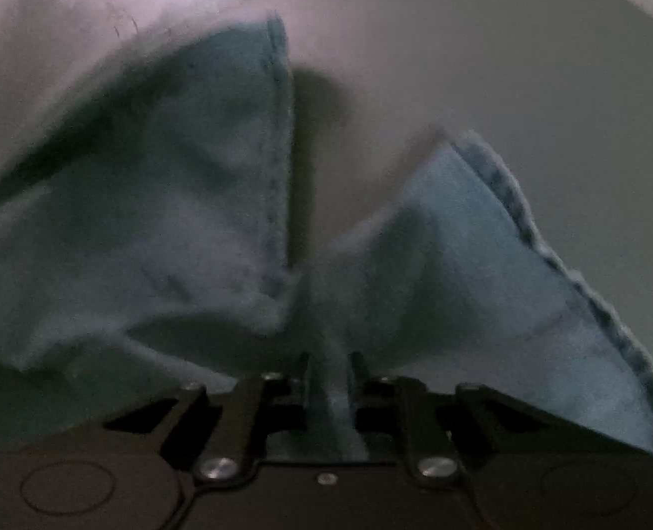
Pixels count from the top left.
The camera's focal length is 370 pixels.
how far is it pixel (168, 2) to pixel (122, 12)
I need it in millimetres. Looks like 61 millimetres.
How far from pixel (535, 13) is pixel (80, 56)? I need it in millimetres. About 491 millimetres apart.
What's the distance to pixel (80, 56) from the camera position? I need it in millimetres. It's 339 millimetres away.
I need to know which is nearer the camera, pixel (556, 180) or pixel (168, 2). Pixel (556, 180) is nearer the lens.
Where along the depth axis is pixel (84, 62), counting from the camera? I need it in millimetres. I'd estimate 347 millimetres.
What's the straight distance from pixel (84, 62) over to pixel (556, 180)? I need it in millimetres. It's about 514 millimetres.
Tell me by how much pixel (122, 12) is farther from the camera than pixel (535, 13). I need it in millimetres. Something like 160 millimetres.
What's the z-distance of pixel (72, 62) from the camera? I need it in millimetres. 339 millimetres from the camera.
